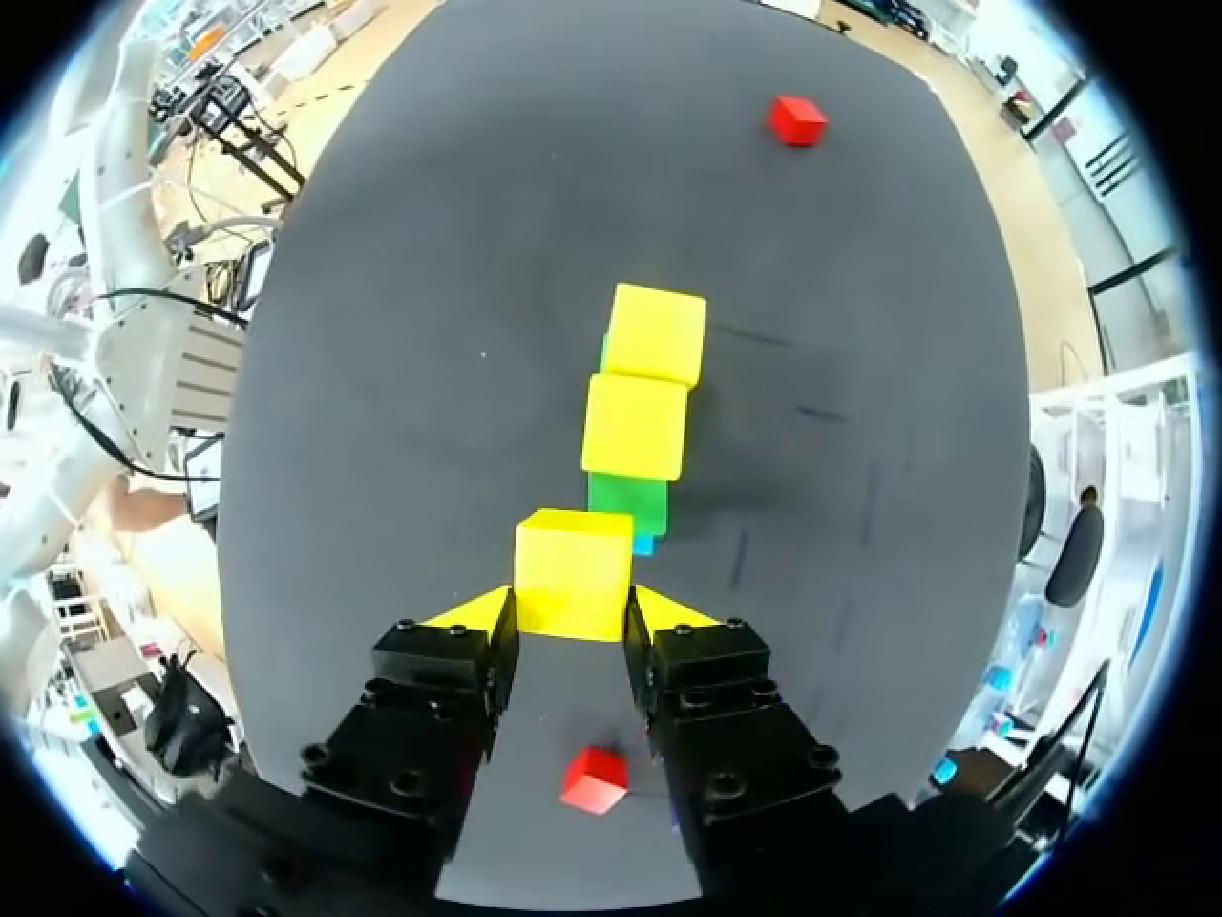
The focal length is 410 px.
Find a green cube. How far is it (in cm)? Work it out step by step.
Pixel: (638, 497)
Edges: (588, 500), (668, 509)
Apparent size = sqrt((668 - 588)**2 + (509 - 500)**2) = 81 px
Actual size ~ 3.0 cm
Distance = focal length * actual size / apparent size = 410 * 3.0 / 81 = 15.2 cm
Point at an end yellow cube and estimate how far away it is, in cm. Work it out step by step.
Pixel: (569, 554)
Edges: (515, 570), (629, 578)
Apparent size = sqrt((629 - 515)**2 + (578 - 570)**2) = 114 px
Actual size ~ 2.9 cm
Distance = focal length * actual size / apparent size = 410 * 2.9 / 114 = 10.4 cm
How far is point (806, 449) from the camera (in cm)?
20.3
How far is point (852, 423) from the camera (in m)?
0.20
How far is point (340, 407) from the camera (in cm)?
22.4
